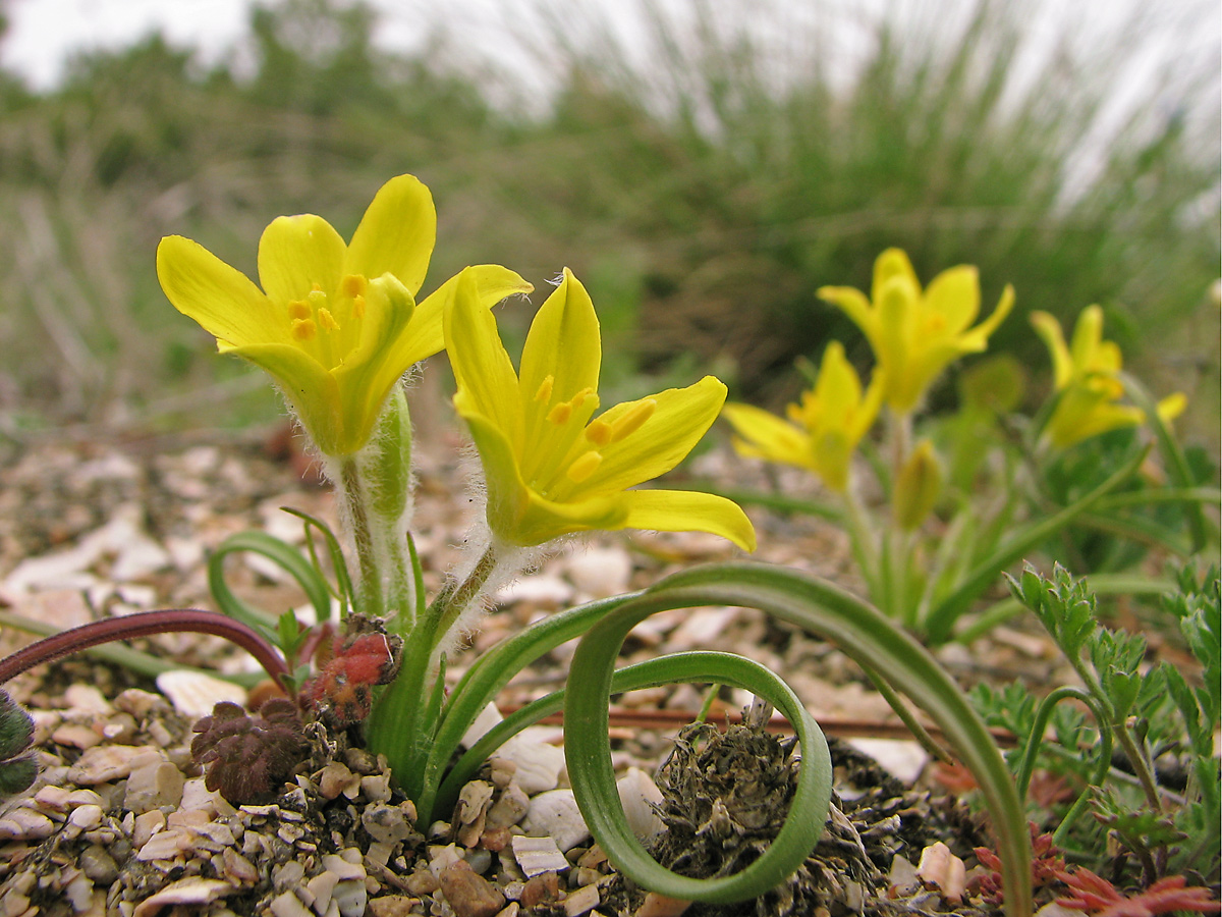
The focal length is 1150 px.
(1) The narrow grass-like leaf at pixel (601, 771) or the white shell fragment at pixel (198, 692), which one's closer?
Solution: The narrow grass-like leaf
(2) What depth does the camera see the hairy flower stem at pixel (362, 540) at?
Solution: 81 millimetres
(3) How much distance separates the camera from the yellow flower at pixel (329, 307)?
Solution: 82 millimetres
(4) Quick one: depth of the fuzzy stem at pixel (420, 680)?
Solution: 77 millimetres
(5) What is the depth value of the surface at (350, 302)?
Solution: 81 millimetres
